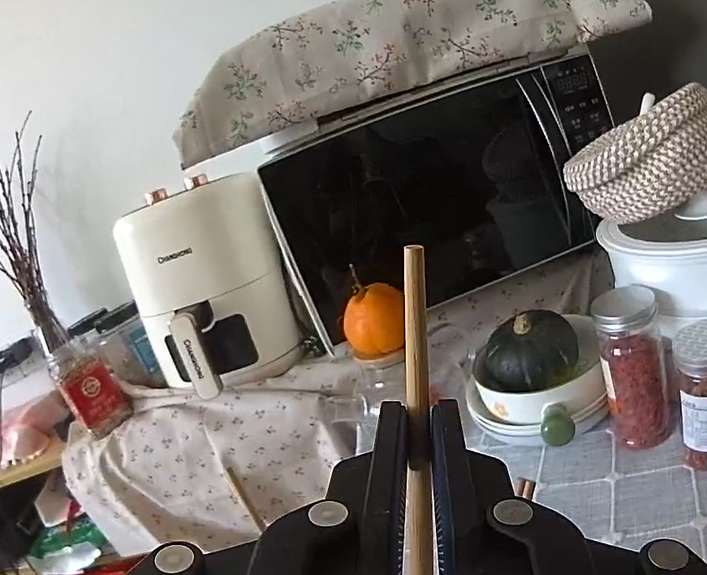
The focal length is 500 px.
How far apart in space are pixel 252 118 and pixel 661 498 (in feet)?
1.76

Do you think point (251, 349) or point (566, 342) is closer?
point (566, 342)

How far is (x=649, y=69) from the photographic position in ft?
2.13

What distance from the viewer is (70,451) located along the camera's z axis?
2.262ft

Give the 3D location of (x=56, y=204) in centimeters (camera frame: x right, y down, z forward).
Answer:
(-60.9, -16.5, 87.7)

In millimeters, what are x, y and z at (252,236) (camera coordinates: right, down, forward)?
(-140, -70, 683)

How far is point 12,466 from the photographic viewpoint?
0.72m

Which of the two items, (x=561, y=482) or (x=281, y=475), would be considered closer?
(x=561, y=482)

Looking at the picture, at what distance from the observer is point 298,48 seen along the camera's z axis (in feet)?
1.69

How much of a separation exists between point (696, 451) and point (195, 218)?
2.040 ft

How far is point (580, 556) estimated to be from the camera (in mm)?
58

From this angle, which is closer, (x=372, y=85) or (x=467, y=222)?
(x=372, y=85)

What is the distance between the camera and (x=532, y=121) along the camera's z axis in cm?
55.6

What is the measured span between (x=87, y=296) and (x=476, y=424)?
0.80 meters

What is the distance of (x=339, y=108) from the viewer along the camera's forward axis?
52.9 cm

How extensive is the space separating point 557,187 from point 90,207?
0.83 m

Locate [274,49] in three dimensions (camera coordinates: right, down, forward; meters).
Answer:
(-0.095, -0.265, 0.515)

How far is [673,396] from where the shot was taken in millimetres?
383

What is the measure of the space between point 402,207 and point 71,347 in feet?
1.88

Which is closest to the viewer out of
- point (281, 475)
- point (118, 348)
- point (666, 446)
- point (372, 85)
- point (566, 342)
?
point (666, 446)

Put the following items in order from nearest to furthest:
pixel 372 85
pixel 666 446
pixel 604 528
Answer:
pixel 604 528
pixel 666 446
pixel 372 85

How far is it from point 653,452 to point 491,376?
0.18 meters

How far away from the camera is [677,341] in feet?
1.07
